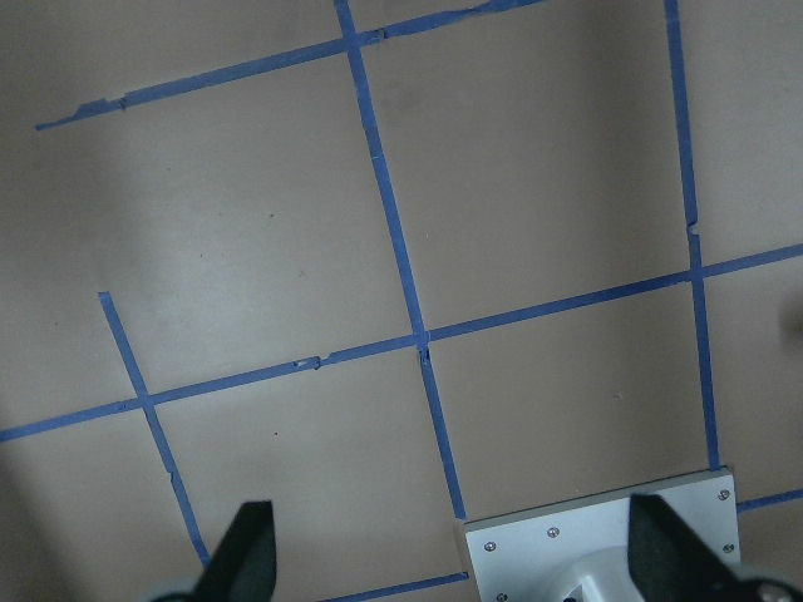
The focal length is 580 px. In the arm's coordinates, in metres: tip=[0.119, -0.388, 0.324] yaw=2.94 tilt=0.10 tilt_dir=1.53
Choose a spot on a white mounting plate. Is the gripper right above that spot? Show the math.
White mounting plate: at (525, 558)
Spot straight below the gripper: (412, 285)
Offset right in the image ≈ 0.101 m
Offset up in the image ≈ -0.267 m
Image right, in the arm's axes = (cos(yaw), sin(yaw)) = (cos(2.94), sin(2.94)) = (-0.980, 0.200)
Image up, in the arm's axes = (-sin(yaw), cos(yaw)) = (-0.200, -0.980)
Move = offset right × image right + offset up × image up = 0.101 × (-0.980, 0.200) + (-0.267) × (-0.200, -0.980) = (-0.046, 0.282) m
Goal = tip + move = (0.119, -0.388) + (-0.046, 0.282) = (0.073, -0.106) m
Length of the move = √((-0.046)² + 0.282²) = 0.286 m
Lined up (within 0.02 m)? 0.286 ≥ 0.02, so no
